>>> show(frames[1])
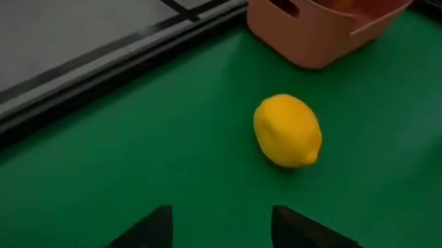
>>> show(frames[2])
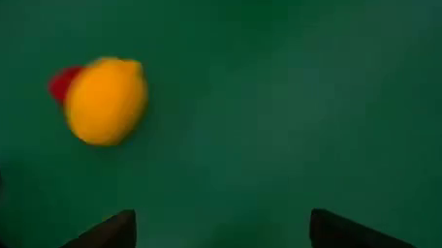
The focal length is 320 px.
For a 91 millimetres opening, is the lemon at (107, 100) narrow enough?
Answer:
yep
